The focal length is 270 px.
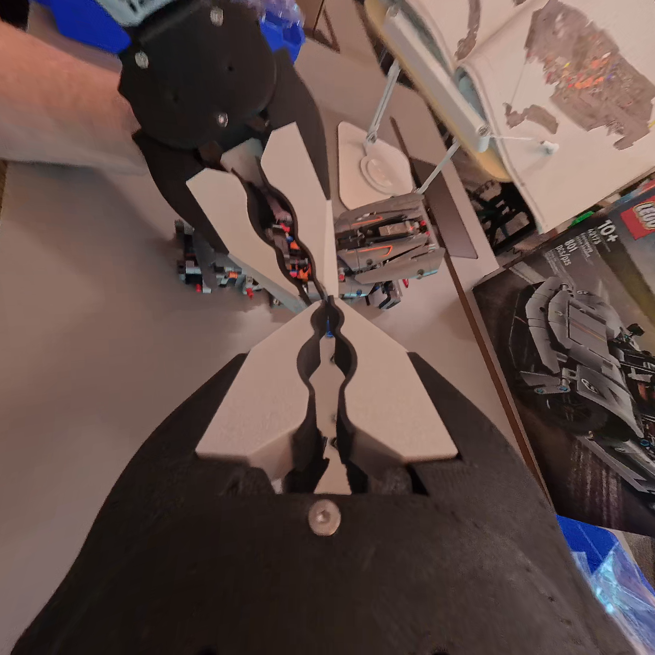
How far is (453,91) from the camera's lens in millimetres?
339

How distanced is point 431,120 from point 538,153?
49.6 centimetres

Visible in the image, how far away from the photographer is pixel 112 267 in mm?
264

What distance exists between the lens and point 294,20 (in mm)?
377

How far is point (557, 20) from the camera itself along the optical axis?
0.996 feet

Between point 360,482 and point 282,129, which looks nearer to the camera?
point 282,129

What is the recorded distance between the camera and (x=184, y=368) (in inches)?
10.24

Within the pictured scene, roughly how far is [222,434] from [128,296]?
0.259 m

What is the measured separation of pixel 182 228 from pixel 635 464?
592 mm

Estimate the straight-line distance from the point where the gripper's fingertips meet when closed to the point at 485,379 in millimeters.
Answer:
405

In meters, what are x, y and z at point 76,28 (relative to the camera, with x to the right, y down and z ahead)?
(-0.294, -0.351, 0.323)

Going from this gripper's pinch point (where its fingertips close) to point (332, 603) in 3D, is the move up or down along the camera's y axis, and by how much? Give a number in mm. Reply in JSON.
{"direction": "down", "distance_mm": 55}

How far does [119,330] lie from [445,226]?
1.884 feet

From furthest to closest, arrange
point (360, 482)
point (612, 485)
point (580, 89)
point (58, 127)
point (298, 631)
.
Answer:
point (612, 485), point (580, 89), point (360, 482), point (58, 127), point (298, 631)

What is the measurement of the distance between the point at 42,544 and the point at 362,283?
13.11 inches

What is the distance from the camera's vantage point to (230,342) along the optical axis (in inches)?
11.35

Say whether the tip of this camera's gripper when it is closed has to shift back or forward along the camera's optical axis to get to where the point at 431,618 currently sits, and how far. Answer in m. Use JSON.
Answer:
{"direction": "back", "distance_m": 0.113}

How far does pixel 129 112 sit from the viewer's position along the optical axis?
206 millimetres

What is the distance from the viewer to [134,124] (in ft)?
0.681

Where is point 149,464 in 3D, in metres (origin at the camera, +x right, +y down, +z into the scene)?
(-0.040, 0.031, 0.061)

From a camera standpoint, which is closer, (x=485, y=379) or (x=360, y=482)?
(x=360, y=482)

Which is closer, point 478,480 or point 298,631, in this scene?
point 298,631

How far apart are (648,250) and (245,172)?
17.94 inches

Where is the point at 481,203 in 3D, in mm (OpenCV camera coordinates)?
(1238, -994, 2209)

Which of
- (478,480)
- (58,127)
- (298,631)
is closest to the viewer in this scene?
(298,631)

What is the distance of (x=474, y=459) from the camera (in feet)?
0.207

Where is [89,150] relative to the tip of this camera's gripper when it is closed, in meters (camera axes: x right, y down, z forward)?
(-0.195, -0.129, 0.072)
